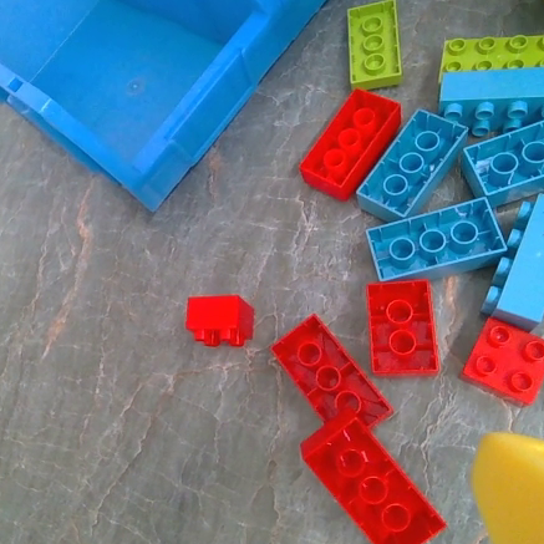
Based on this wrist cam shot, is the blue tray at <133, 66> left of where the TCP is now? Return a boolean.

true

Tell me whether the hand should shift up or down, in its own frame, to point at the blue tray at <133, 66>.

up

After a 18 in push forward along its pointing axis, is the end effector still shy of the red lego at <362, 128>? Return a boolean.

false

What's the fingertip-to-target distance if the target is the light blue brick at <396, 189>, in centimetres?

23.1 cm

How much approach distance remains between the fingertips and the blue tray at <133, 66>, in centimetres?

37.4 cm

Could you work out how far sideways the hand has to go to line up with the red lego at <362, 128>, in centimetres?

right by 8.0 cm

